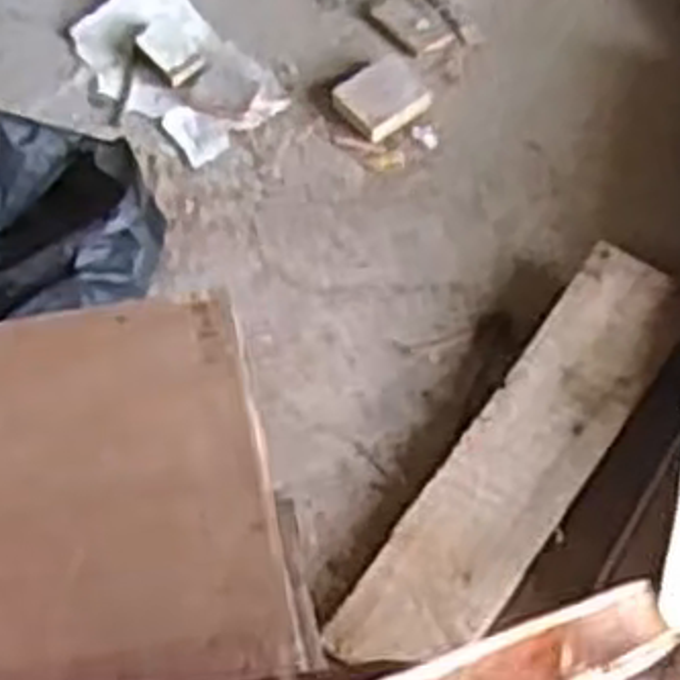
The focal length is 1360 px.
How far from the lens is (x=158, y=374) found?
57.6cm

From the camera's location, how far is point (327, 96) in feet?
2.994

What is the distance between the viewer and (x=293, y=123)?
911mm

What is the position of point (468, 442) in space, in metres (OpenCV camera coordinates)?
(0.072, 0.058, 0.779)

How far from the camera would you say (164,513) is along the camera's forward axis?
1.806 ft

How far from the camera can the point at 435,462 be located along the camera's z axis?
31.18 inches

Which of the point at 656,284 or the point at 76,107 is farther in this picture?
the point at 76,107

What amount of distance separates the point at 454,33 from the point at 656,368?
0.954ft

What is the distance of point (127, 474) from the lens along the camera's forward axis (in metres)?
0.557

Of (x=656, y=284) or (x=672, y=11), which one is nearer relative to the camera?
(x=656, y=284)

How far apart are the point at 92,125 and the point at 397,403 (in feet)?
0.928

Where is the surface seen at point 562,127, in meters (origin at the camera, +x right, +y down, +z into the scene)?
(0.142, -0.136, 0.898)

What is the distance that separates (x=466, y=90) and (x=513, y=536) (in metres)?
0.322

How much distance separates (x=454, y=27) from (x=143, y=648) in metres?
0.555

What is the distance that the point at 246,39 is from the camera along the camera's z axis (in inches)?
36.77

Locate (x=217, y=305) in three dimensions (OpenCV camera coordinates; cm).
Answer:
(-5.4, -1.5, 59.5)

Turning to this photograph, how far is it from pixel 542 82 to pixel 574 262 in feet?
0.470

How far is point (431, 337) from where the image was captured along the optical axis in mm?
834

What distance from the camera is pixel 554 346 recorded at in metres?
0.797

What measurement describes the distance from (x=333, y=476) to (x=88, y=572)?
0.875 ft
